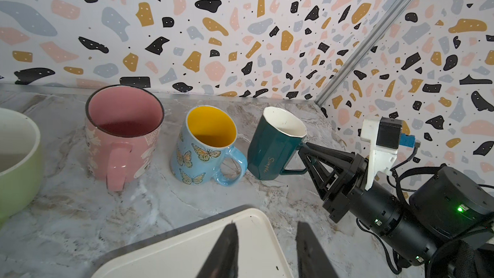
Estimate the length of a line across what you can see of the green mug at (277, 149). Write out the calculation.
Actual size ≈ 11.7 cm
Edges: (277, 107), (277, 176)
Apparent size = 176 − 107 = 69 px
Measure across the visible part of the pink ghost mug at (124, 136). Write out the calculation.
Actual size ≈ 12.9 cm
Edges: (124, 85), (124, 182)
Apparent size = 182 − 85 = 97 px
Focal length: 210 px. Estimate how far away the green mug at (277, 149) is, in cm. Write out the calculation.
Depth = focal length × actual size ÷ apparent size = 210 × 11.7 ÷ 69 = 35.6 cm
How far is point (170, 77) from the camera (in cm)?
49.3
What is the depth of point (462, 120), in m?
0.588
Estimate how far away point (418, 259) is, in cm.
26.4
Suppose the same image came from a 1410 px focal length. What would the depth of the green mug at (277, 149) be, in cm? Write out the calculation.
Depth = focal length × actual size ÷ apparent size = 1410 × 11.7 ÷ 69 = 239.1 cm
